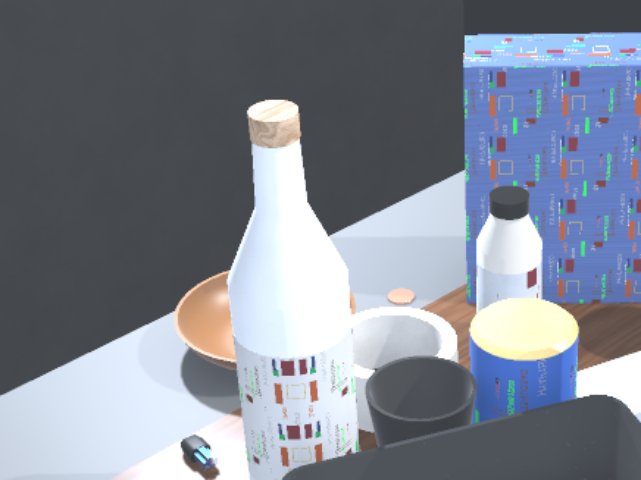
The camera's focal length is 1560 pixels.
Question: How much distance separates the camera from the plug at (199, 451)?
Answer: 43.9 inches.

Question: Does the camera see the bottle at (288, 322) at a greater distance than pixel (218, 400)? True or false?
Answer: False.

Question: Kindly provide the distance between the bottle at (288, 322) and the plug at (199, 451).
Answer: 8.0 inches.

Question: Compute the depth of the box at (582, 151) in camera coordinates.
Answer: 47.2 inches.

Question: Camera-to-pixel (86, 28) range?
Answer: 56.4 inches.

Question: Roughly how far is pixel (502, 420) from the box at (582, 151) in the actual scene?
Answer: 10.9 inches.

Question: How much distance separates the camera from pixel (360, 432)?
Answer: 44.9 inches.

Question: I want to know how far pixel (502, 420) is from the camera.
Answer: 39.9 inches.

